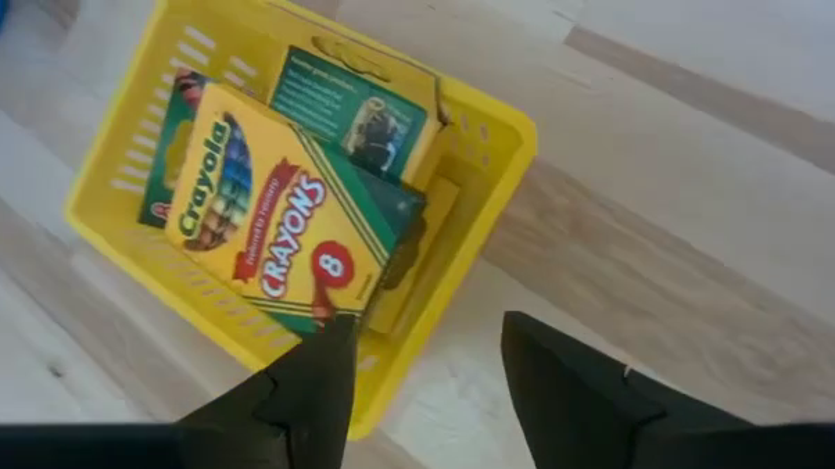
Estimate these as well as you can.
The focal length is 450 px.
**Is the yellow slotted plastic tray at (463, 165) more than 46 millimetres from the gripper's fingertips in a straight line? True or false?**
True.

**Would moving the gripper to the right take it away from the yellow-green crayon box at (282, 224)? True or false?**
True.

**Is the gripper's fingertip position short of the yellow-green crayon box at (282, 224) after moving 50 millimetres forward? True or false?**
True.

